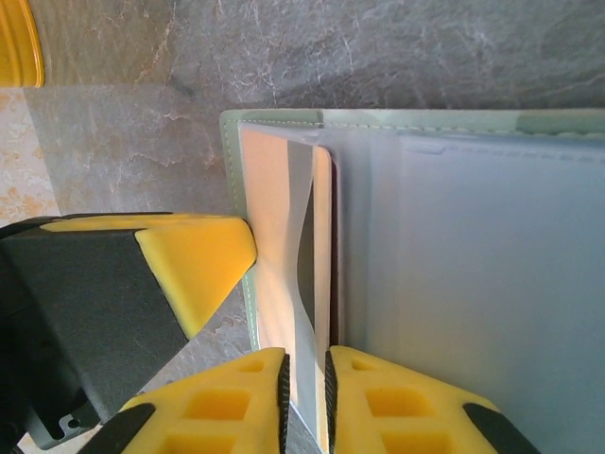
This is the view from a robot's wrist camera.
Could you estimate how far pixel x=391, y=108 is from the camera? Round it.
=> Approximately 8 cm.
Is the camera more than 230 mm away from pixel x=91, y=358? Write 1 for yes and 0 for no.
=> 0
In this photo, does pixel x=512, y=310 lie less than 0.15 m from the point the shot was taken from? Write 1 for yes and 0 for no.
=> 1
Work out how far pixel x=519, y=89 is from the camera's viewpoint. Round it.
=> Approximately 7 cm.
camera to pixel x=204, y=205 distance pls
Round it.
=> Approximately 17 cm.
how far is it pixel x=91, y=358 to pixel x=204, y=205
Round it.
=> Approximately 8 cm.
